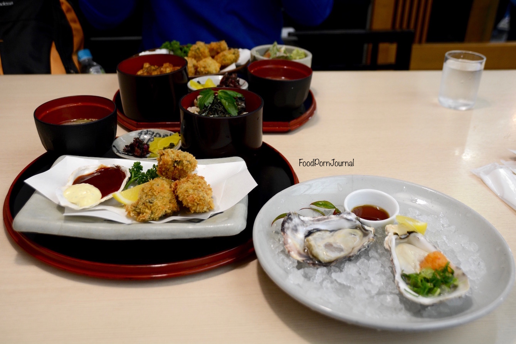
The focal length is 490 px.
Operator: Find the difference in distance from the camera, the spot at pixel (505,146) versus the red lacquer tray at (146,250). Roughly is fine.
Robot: 27 cm.
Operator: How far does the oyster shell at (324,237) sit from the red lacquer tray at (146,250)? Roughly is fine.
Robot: 20 cm.
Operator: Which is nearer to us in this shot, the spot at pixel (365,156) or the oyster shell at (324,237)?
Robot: The oyster shell at (324,237).
